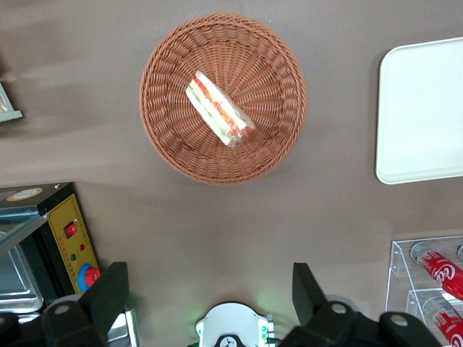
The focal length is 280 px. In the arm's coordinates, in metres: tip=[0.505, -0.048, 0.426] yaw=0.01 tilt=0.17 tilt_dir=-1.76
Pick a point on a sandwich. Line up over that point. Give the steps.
Sandwich: pixel (219, 109)
Going straight down, the gripper lands at: (233, 134)
Gap right in the image ≈ -0.018 m
Gap up in the image ≈ 0.059 m
Image right, in the arm's axes = (cos(yaw), sin(yaw)) = (cos(0.01), sin(0.01)) = (1.000, 0.010)
Image up, in the arm's axes = (-sin(yaw), cos(yaw)) = (-0.010, 1.000)
Move = gap right × image right + gap up × image up = -0.018 × (1.000, 0.010) + 0.059 × (-0.010, 1.000) = (-0.019, 0.059) m
Goal = tip + move = (0.505, -0.048) + (-0.019, 0.059) = (0.486, 0.011) m
Distance to move = √((-0.019)² + 0.059²) = 0.062 m
Lined up before the move (within 0.02 m)? 0.062 ≥ 0.02, so no
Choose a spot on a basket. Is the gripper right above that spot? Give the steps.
Basket: pixel (166, 137)
Going straight down, the gripper lands at: (233, 134)
Gap right in the image ≈ -0.127 m
Gap up in the image ≈ 0.001 m
Image right, in the arm's axes = (cos(yaw), sin(yaw)) = (cos(0.01), sin(0.01)) = (1.000, 0.010)
Image up, in the arm's axes = (-sin(yaw), cos(yaw)) = (-0.010, 1.000)
Move = gap right × image right + gap up × image up = -0.127 × (1.000, 0.010) + 0.001 × (-0.010, 1.000) = (-0.127, 0.000) m
Goal = tip + move = (0.505, -0.048) + (-0.127, 0.000) = (0.378, -0.048) m
Distance to move = √((-0.127)² + 0.000²) = 0.127 m
Lined up (within 0.02 m)? 0.127 ≥ 0.02, so no
